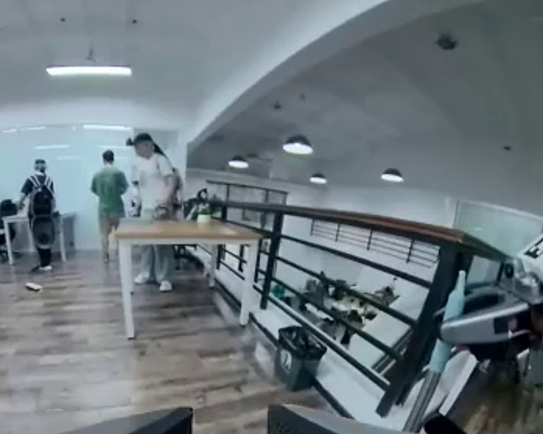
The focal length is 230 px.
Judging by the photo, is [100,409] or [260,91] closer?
[100,409]

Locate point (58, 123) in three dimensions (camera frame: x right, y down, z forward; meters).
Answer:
(-3.610, -1.971, 3.289)

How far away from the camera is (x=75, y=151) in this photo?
3.486 metres

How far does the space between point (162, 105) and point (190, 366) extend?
465.9cm

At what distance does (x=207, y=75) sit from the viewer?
12.435 ft

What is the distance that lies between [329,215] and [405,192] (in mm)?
6006

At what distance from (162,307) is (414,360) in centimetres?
191.7

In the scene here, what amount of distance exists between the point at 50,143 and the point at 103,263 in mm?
2578

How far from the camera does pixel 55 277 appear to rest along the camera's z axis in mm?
2067

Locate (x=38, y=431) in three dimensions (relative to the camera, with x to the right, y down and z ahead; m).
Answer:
(-0.978, 0.835, 0.406)

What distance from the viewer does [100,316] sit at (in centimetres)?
146.9

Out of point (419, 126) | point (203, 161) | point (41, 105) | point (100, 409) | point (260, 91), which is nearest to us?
point (100, 409)

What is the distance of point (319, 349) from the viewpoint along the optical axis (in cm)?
114.5

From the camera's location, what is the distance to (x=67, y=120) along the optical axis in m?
3.379

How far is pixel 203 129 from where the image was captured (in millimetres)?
3797

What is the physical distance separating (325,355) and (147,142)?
2654 mm

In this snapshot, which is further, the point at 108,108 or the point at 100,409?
the point at 108,108

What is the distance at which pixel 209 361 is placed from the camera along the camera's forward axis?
122.1cm

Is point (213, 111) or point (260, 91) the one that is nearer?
point (260, 91)

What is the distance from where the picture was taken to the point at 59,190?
3319 millimetres

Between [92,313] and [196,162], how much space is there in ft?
19.463

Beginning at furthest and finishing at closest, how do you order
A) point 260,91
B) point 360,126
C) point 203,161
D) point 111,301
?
point 203,161 > point 360,126 > point 260,91 > point 111,301

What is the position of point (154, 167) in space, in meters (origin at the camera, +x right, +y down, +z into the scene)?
(-1.242, -0.600, 2.460)
